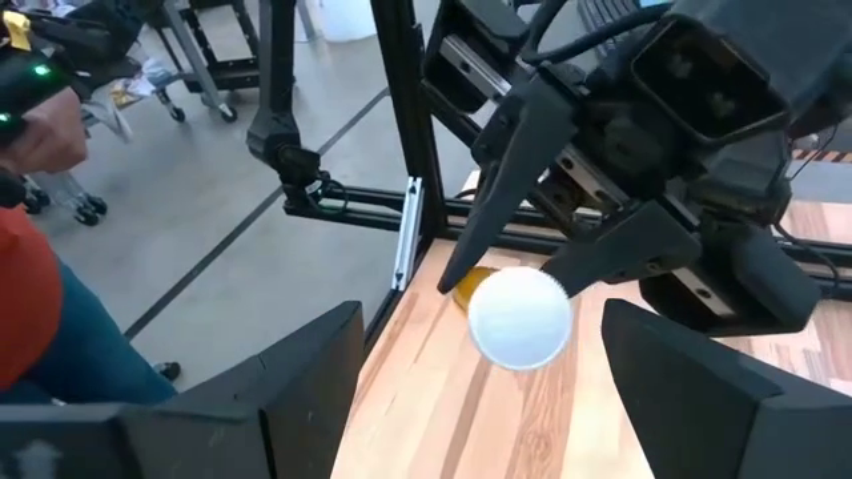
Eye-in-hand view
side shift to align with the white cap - 11 millimetres to the right
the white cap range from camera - 112 millimetres
